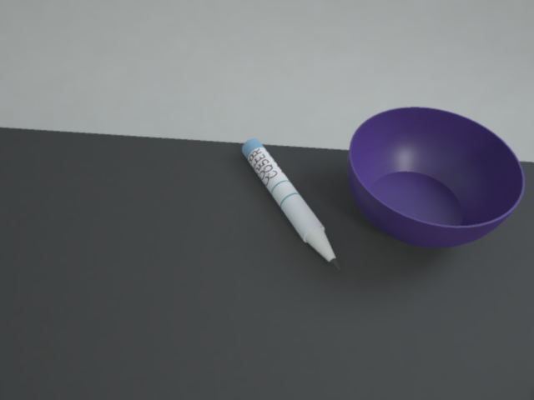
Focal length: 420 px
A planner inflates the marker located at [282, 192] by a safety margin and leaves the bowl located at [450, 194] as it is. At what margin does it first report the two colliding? 0.025 m
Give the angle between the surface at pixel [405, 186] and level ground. 0 deg
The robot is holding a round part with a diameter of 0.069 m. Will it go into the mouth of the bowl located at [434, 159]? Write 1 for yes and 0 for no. 1
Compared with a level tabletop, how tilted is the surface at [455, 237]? 83 deg
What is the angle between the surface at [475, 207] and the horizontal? 48 deg
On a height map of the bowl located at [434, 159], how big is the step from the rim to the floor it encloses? 0.042 m
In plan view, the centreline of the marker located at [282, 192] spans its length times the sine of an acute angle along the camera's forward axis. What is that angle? 63 deg
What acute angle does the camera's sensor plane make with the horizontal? 40 deg
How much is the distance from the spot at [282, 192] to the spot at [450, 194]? 0.116 m
